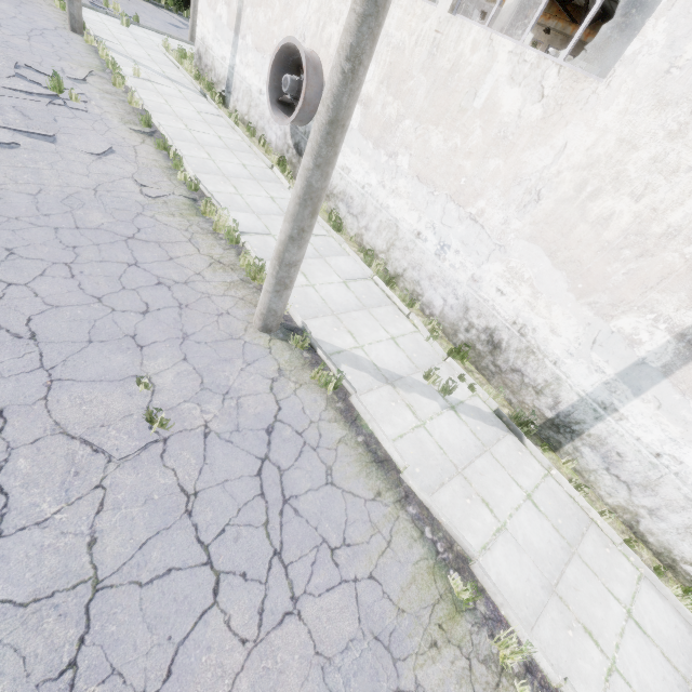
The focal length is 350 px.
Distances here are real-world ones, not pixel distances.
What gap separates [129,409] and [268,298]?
263 cm

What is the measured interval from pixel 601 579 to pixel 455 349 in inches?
185

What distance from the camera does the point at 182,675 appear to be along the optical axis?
122 inches

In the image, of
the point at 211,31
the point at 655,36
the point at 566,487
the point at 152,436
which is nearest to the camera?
the point at 152,436

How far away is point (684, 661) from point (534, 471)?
10.0 ft

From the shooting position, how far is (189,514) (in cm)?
398

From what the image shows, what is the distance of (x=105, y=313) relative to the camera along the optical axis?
17.7 ft

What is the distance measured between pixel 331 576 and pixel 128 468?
271 cm

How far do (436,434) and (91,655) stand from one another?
5234mm

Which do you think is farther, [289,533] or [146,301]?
[146,301]

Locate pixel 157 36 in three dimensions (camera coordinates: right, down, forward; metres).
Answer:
(-10.02, -16.45, 18.38)

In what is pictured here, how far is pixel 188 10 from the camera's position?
26.0m

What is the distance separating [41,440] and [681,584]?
10.2 meters

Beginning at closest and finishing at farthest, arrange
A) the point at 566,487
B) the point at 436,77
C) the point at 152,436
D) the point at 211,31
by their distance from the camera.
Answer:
the point at 152,436
the point at 566,487
the point at 436,77
the point at 211,31

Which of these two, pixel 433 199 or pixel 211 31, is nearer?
pixel 433 199

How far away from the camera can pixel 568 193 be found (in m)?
6.31

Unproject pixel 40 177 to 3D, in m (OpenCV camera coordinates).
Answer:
(-6.15, -3.39, 6.97)

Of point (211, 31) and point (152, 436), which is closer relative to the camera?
point (152, 436)

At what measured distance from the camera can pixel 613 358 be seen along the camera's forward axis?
6273 mm

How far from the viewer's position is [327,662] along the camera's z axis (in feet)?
11.7

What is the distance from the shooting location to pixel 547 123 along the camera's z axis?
6340 millimetres

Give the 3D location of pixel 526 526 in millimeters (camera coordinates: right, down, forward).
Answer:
(2978, 2978, 5723)

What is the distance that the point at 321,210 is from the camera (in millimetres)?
11211
